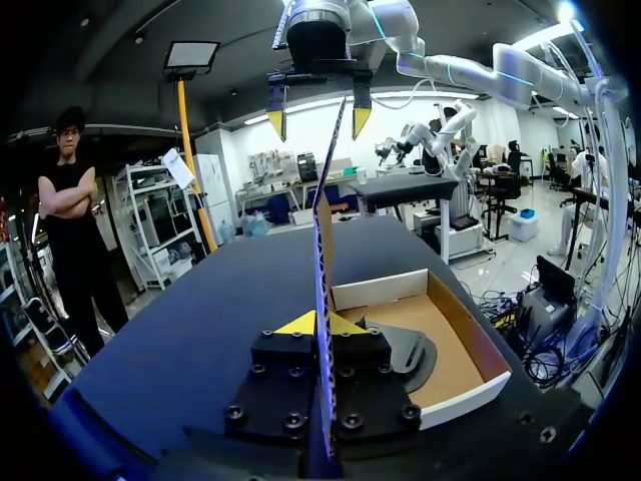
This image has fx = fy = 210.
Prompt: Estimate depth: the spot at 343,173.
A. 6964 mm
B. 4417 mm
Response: B.

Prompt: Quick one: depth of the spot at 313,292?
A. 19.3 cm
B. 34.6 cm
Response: B.

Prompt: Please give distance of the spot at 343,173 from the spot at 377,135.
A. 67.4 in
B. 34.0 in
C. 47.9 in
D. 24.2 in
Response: C.

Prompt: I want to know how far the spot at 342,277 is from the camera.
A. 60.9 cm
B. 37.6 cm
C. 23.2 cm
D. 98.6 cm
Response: B.

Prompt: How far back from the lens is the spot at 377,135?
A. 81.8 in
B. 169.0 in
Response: B.

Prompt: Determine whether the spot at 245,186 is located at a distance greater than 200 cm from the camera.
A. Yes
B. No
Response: A.

